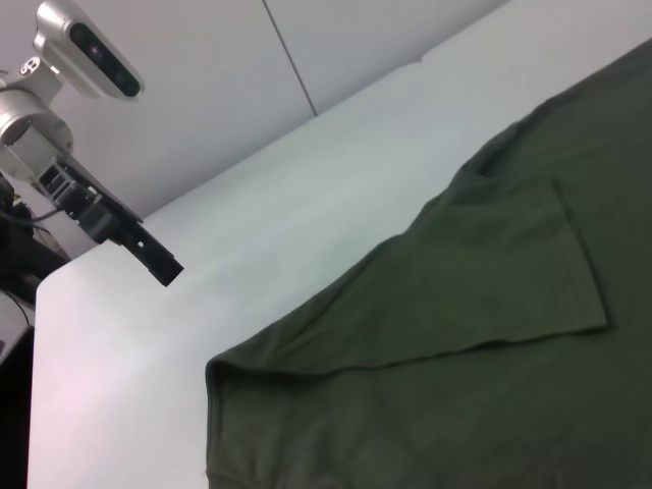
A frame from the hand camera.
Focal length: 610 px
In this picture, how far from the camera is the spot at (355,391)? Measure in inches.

Around 16.7 in

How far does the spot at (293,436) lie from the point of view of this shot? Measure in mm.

Around 415 mm

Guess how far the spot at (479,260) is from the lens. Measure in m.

Around 0.474 m

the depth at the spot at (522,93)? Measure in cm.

Around 67.4 cm

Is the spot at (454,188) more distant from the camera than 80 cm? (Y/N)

N

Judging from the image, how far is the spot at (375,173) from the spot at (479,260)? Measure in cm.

Around 22.4 cm

